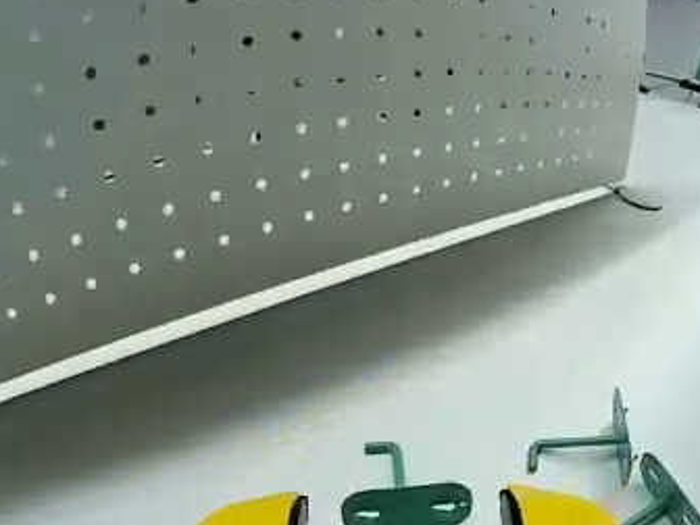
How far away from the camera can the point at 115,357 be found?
0.23 m

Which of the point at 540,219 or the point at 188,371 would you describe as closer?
the point at 188,371

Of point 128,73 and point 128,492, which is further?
point 128,73

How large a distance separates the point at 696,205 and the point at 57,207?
0.57m

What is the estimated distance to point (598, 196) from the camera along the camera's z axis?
39.7 cm

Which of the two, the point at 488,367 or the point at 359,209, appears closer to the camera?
the point at 488,367

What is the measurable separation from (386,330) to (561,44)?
26.1cm

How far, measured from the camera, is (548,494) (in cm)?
8.8

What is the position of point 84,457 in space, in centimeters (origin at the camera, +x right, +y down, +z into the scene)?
(-12.8, 8.8, 16.6)

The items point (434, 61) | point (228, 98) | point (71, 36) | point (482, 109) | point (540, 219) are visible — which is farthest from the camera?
point (540, 219)

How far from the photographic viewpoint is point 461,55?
25.4cm

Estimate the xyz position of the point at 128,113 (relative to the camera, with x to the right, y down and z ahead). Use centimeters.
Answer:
(-10.6, -7.0, 18.1)

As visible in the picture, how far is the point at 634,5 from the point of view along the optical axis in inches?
12.20

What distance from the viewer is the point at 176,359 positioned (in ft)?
0.74

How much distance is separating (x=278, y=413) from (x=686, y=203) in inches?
18.86

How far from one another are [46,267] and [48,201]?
0.114 feet

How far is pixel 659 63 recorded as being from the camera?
137.69 inches

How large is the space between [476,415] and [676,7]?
5237 mm

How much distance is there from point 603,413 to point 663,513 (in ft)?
0.20

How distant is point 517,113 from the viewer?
0.30 metres

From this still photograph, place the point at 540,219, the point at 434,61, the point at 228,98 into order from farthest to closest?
the point at 540,219 > the point at 434,61 > the point at 228,98

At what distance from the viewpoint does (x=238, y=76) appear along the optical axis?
7.88 inches

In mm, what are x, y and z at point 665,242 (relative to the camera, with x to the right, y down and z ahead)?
(269, -21, 309)
